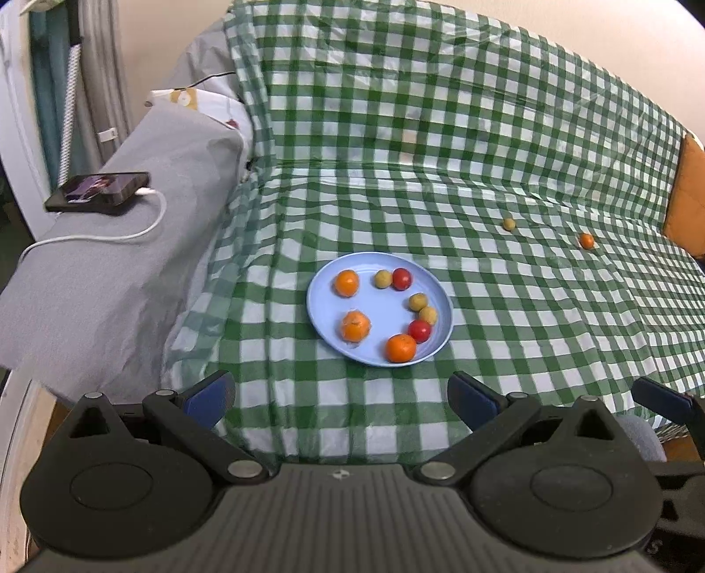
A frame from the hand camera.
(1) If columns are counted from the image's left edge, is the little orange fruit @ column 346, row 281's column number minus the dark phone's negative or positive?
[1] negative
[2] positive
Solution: [2] positive
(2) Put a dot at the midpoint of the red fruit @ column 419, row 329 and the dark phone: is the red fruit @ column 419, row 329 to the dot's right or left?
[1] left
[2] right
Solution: [2] right
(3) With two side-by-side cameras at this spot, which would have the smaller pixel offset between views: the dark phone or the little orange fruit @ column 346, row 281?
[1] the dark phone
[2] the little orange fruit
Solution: [2] the little orange fruit
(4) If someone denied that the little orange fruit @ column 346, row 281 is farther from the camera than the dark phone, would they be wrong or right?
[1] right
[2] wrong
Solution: [2] wrong
